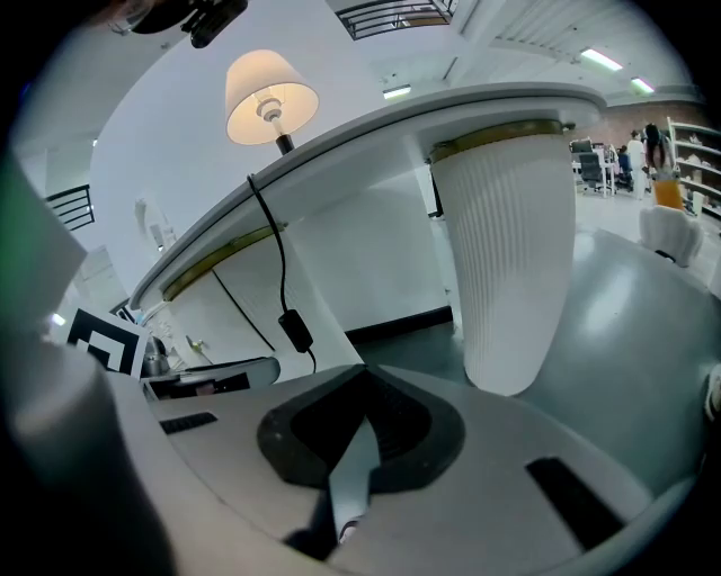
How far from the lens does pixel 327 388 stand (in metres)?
0.08

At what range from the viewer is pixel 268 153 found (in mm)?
550

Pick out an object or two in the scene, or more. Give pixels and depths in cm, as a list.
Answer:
- inline switch [296,330]: 21.4 cm

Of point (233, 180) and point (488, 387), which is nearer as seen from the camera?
point (488, 387)

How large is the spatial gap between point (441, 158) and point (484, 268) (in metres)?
0.22

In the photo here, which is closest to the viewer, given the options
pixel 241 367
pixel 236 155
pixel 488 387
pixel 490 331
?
pixel 241 367

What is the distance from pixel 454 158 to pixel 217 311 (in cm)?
50.6

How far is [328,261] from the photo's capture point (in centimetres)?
74.8

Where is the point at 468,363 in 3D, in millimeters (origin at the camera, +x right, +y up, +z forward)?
(357, -273, 499)

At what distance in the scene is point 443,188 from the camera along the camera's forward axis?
11.24 inches

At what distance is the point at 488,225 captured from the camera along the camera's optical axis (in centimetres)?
23.3

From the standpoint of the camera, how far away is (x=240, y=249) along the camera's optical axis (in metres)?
0.30

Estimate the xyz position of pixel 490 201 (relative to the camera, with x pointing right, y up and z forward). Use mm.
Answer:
(193, 126, 209)

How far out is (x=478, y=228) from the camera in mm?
252

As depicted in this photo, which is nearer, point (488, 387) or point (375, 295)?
point (488, 387)

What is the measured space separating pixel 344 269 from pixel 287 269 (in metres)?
0.37

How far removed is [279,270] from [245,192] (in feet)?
0.81

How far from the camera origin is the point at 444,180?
26.8 cm
